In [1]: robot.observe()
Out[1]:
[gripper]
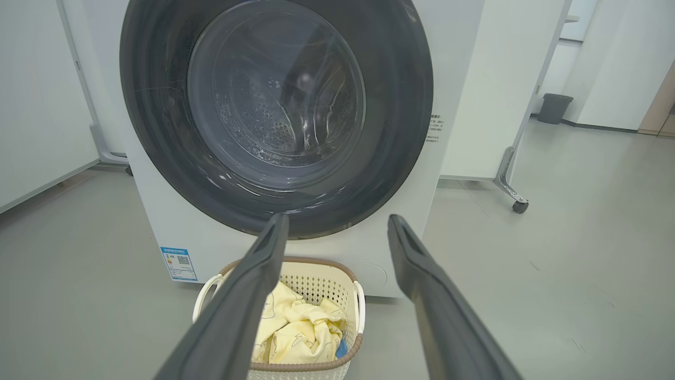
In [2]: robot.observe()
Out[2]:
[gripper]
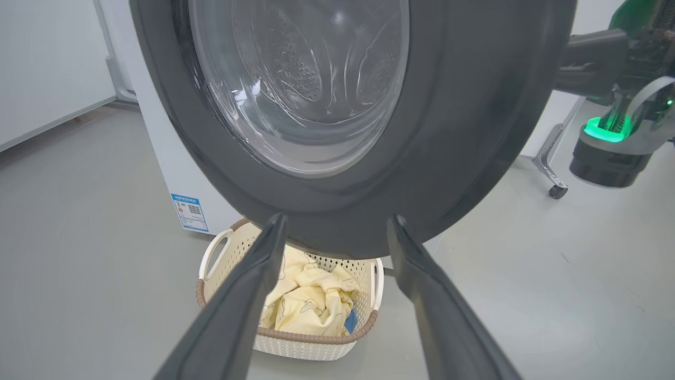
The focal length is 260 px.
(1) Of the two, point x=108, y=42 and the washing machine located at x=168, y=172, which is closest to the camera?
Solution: The washing machine located at x=168, y=172
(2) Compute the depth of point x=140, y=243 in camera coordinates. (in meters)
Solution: 0.603 m
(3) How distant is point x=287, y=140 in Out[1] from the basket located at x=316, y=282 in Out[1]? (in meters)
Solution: 0.320 m
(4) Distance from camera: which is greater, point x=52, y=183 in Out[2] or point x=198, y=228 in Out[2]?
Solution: Point x=52, y=183 in Out[2]
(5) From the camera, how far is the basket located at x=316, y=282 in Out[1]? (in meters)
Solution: 0.583 m
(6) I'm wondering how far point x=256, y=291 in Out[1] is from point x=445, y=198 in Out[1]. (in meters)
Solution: 1.185 m
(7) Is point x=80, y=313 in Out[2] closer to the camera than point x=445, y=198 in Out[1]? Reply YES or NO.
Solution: YES
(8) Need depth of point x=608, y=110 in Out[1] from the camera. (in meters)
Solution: 2.718 m
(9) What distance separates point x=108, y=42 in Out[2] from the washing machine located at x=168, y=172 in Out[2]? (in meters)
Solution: 0.929 m
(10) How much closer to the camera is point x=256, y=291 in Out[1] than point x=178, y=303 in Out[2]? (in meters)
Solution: 0.424 m
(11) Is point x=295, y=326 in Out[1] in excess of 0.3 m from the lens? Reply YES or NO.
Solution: YES
